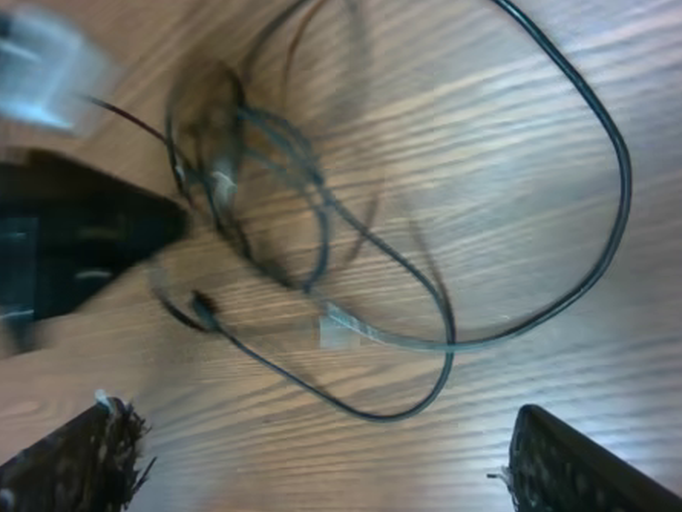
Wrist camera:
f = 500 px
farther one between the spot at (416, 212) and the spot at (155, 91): the spot at (155, 91)
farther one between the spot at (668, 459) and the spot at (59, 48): the spot at (668, 459)
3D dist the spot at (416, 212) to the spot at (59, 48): 8 in
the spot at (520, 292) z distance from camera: 12 in
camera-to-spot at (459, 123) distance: 11 in
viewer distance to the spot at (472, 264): 12 in
